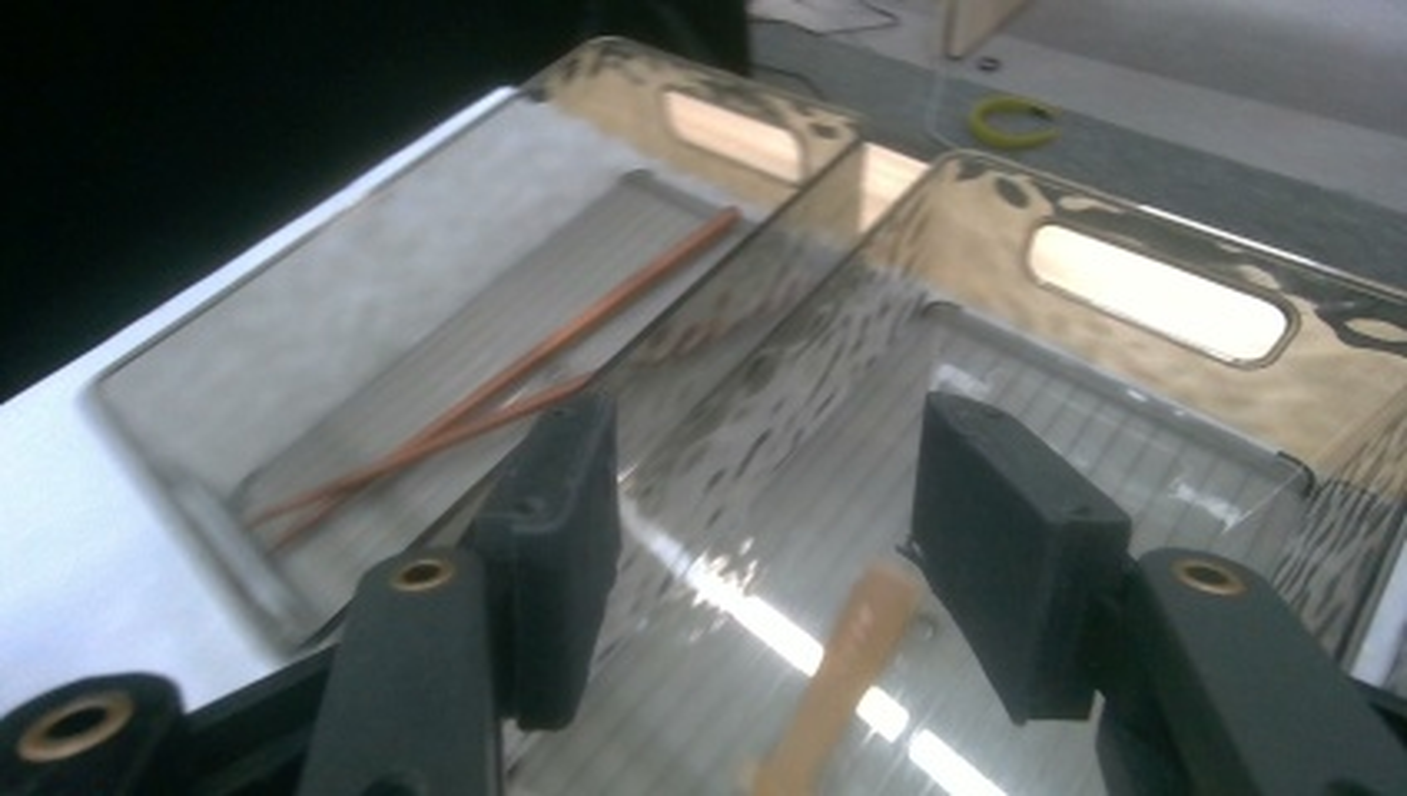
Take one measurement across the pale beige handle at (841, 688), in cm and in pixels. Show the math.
Actual size ≈ 1.7 cm
Edges: (814, 674), (861, 699)
Size in pixels = √((861 − 814)² + (699 − 674)²) = 53 px
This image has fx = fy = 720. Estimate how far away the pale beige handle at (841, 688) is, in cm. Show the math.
Distance = focal length × actual size / size in pixels = 720 × 1.7 / 53 = 23.1 cm
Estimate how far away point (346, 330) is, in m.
0.315
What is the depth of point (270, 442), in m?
0.311
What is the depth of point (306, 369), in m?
0.309
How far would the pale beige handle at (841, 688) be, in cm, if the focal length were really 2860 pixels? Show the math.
Distance = focal length × actual size / size in pixels = 2860 × 1.7 / 53 = 91.7 cm
